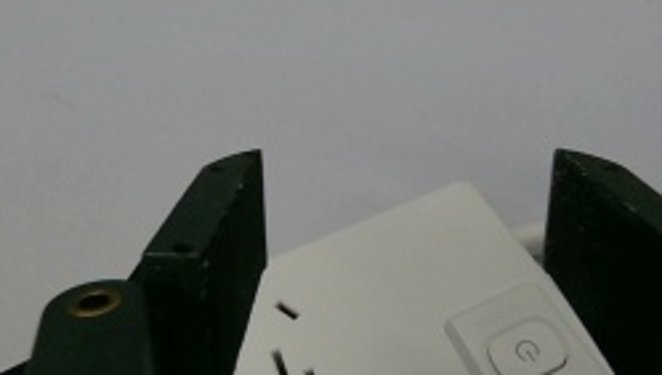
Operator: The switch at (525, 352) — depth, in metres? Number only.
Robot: 0.143
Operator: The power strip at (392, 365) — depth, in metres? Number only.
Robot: 0.149
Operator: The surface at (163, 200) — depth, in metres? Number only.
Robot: 0.235
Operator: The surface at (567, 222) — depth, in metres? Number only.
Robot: 0.095
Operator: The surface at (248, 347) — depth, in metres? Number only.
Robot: 0.160
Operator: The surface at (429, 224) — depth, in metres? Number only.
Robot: 0.177
